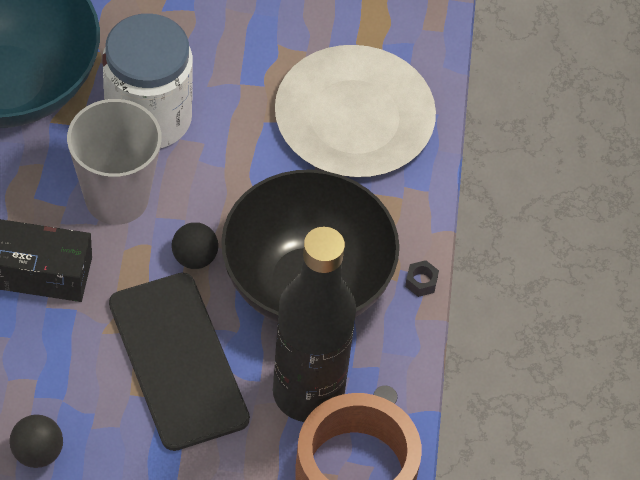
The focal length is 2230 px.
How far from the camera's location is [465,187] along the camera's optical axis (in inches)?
106.94

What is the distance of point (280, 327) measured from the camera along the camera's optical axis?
1.745 m

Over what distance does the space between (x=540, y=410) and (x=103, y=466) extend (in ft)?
2.841

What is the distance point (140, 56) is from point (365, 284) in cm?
27.2

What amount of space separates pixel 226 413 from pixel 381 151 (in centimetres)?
29.6

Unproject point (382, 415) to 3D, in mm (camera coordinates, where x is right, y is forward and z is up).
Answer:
(50, 1799, -141)

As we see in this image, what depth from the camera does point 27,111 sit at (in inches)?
75.09

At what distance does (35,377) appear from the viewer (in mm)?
1847

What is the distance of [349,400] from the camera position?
179.7 centimetres

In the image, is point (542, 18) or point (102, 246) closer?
point (102, 246)

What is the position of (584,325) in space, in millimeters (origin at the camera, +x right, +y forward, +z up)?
(311, 2623, -100)

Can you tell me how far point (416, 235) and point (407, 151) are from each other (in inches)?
3.17

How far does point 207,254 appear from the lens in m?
1.885

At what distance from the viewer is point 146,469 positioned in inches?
71.17

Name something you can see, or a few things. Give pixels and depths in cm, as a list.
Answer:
- plate (355,110): 200.2 cm
- phone (179,361): 185.3 cm

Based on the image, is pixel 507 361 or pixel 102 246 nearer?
pixel 102 246

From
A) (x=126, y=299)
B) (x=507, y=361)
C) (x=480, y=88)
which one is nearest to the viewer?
(x=126, y=299)

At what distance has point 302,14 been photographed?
2.061m
